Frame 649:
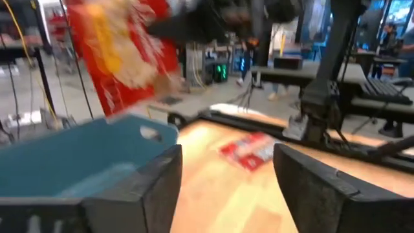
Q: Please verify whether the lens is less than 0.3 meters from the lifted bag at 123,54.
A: yes
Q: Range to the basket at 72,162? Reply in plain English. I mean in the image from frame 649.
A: Relative to the camera, the basket at 72,162 sits at a depth of 0.377 meters.
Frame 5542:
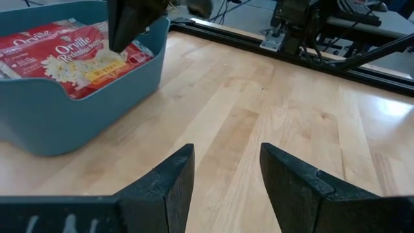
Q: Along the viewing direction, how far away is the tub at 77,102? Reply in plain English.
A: Measured from the camera, the tub at 77,102 is 0.227 meters away.
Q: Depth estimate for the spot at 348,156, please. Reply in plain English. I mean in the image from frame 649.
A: The depth of the spot at 348,156 is 0.534 meters.
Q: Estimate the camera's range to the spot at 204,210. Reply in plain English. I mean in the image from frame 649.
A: In camera coordinates, the spot at 204,210 has a depth of 0.362 meters.
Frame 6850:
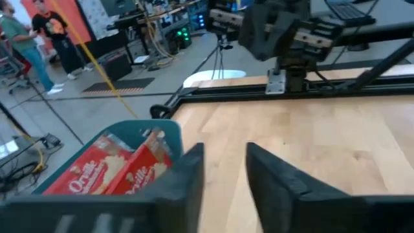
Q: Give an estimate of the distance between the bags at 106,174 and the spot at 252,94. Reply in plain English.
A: From the bags at 106,174 to the spot at 252,94 it is 0.450 meters.
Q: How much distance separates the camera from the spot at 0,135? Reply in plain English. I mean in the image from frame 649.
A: As far as I can tell, the spot at 0,135 is 2.322 meters from the camera.
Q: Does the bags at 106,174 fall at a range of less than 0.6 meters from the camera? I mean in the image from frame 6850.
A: yes
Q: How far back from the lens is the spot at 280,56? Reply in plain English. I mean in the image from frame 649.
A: As far as I can tell, the spot at 280,56 is 0.960 meters from the camera.
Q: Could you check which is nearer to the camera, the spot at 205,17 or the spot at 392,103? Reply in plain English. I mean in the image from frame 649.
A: When the spot at 205,17 and the spot at 392,103 are compared by distance to the camera, the closer is the spot at 205,17.
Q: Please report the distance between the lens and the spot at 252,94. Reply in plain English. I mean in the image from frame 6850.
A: Relative to the camera, the spot at 252,94 sits at a depth of 0.634 meters.
